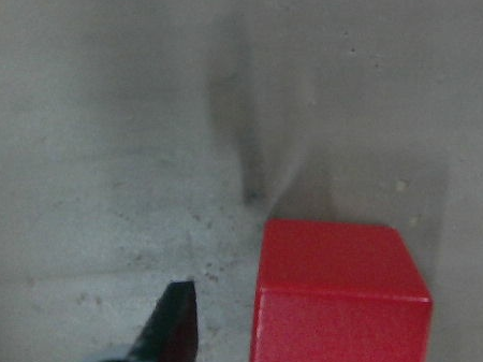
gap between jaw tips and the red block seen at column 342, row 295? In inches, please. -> 0.9
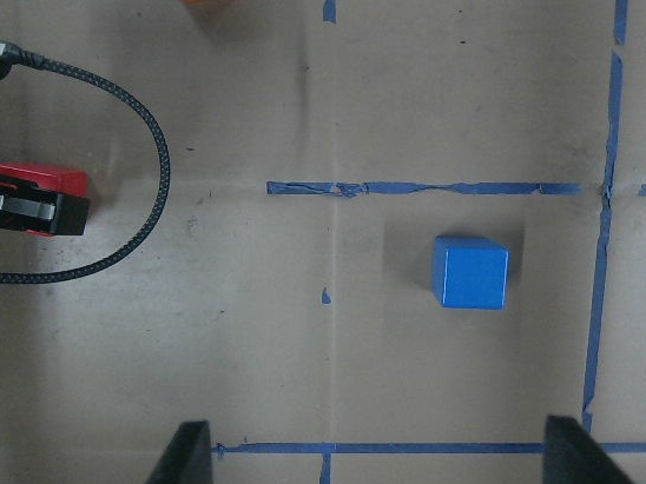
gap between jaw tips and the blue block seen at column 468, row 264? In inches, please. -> 10.9
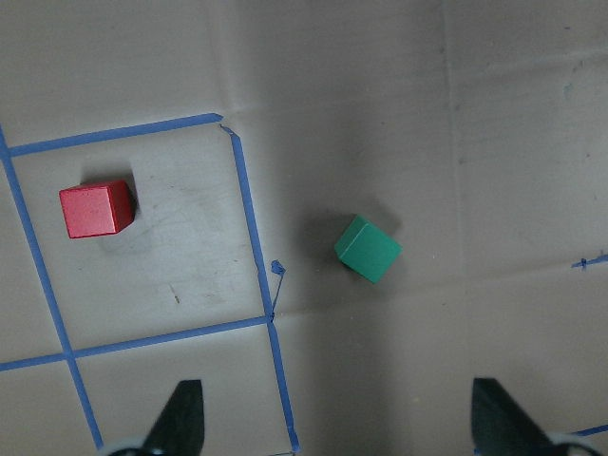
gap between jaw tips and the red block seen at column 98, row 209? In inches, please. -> 13.9
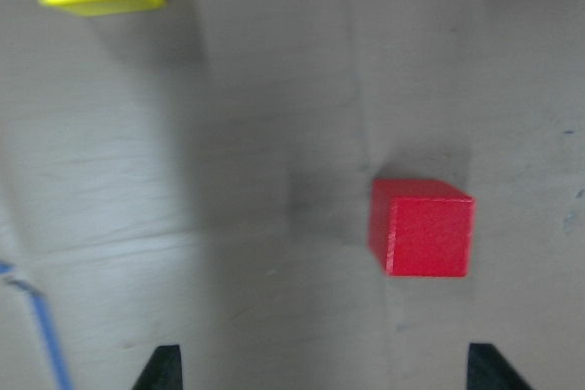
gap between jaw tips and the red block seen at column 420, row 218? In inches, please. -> 5.4
